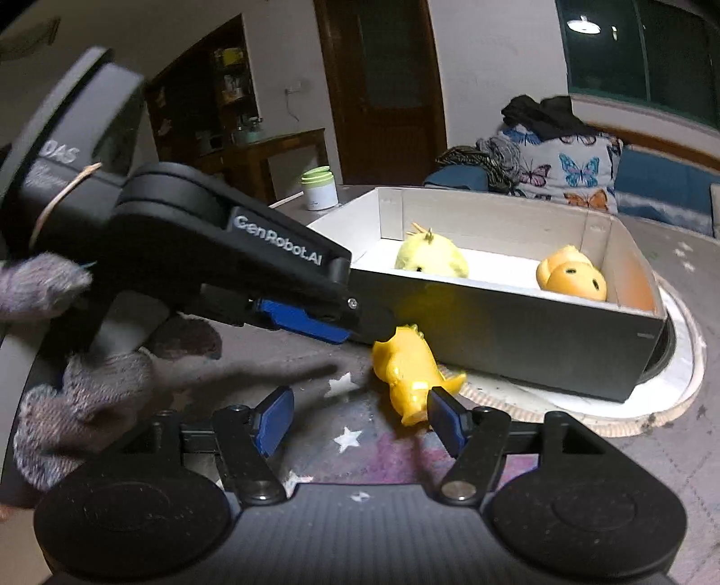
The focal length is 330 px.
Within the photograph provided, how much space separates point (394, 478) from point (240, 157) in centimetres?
220.7

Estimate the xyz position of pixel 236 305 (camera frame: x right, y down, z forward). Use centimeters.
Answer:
(-6.9, -0.4, 17.7)

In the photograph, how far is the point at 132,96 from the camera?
8.7cm

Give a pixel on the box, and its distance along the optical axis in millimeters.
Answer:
(518,333), 182 millimeters

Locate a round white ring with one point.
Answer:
(675, 383)

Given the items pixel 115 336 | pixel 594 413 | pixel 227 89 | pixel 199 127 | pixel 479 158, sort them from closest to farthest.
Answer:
pixel 115 336 < pixel 594 413 < pixel 479 158 < pixel 227 89 < pixel 199 127

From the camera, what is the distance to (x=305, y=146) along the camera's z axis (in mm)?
2203

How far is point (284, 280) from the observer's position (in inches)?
4.33

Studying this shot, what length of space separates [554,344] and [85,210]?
0.230 metres

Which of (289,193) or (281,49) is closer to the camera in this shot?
(281,49)

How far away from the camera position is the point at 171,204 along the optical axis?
0.079m

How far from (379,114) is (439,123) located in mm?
575

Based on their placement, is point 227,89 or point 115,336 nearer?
point 115,336

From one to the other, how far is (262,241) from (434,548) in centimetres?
9.2

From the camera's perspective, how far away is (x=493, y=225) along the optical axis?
334 mm

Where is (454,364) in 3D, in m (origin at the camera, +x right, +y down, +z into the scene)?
(0.066, 0.036, 0.224)

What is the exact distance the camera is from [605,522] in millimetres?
37

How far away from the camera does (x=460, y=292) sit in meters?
0.185

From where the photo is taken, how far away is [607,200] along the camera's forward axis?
1.153 metres
